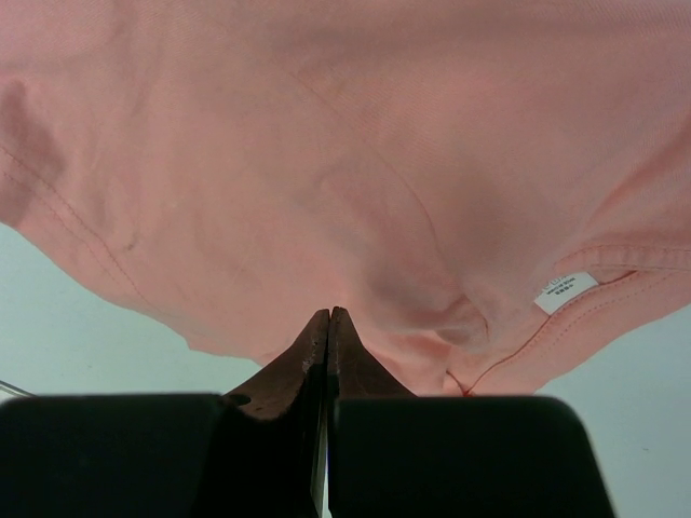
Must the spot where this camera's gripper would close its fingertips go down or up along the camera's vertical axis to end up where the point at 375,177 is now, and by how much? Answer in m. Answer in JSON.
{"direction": "up", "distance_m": 0.049}

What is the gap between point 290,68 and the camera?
0.445 ft

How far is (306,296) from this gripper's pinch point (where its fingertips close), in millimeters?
49

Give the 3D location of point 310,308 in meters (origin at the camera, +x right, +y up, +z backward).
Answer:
(-0.017, -0.021, -0.200)

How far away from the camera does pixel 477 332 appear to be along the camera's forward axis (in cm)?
14.7

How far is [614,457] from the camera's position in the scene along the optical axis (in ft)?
0.783

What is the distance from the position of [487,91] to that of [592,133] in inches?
1.28

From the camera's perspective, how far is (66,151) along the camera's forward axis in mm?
167

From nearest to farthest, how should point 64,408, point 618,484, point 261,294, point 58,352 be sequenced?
point 64,408, point 261,294, point 618,484, point 58,352

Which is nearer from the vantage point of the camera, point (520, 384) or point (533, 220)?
point (533, 220)

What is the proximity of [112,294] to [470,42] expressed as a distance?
18.6 centimetres

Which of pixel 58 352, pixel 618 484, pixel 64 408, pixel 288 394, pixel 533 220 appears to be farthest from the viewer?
pixel 58 352

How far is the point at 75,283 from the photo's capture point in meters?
0.238

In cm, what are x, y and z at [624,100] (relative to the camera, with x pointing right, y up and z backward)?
(7.6, 4.4, -11.5)

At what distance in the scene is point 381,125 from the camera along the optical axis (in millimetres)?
141

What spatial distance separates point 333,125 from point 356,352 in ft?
0.263

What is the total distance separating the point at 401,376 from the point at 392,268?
0.073 metres

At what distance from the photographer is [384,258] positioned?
0.536 ft

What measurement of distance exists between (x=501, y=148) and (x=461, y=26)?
37 mm

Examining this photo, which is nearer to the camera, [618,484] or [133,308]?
[133,308]

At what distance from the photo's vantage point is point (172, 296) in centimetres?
20.4

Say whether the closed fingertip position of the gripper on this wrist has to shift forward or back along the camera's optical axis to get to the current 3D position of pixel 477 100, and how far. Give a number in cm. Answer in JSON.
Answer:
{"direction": "back", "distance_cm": 2.1}

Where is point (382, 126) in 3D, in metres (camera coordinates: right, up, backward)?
(0.012, 0.045, -0.141)

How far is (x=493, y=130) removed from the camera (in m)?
0.130

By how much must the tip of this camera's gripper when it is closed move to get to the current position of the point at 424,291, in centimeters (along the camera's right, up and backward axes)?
(3.3, 0.9, -0.4)

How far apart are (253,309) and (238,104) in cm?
9.8

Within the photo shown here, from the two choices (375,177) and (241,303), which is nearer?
(375,177)
